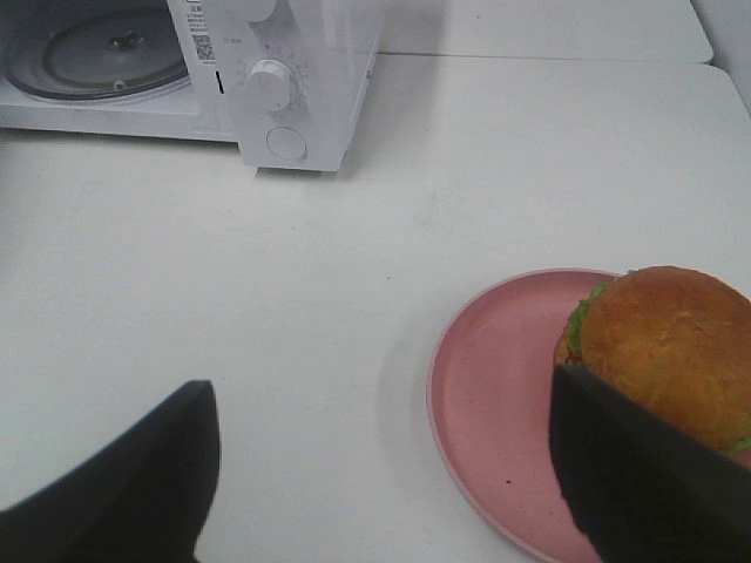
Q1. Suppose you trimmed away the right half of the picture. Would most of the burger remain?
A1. No.

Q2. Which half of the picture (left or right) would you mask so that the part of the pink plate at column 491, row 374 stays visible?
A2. Left.

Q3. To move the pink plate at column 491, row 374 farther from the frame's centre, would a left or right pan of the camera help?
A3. Left.

